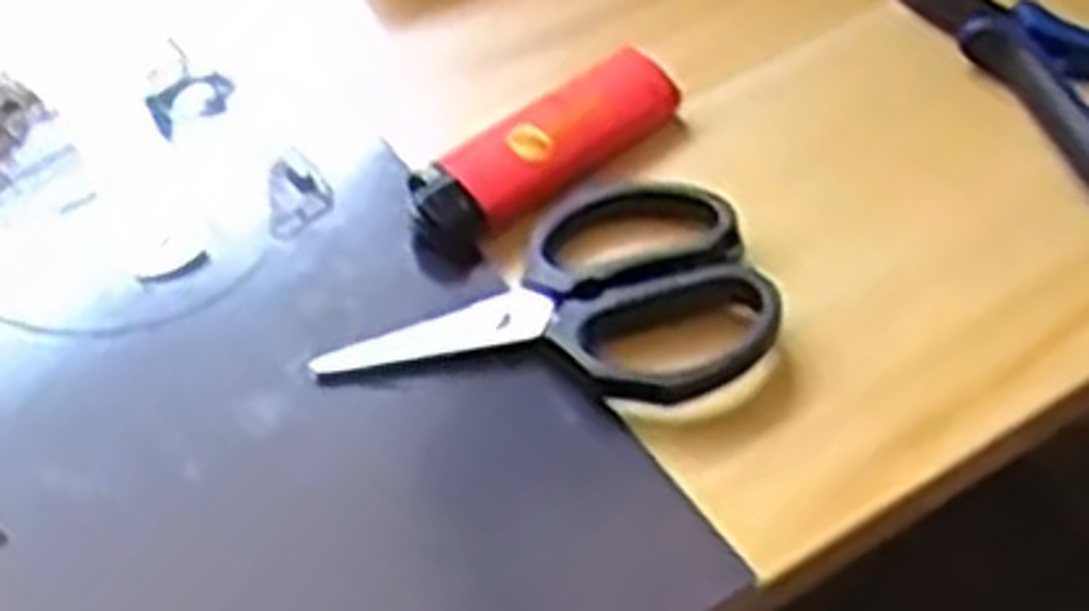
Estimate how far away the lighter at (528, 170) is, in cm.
40.2
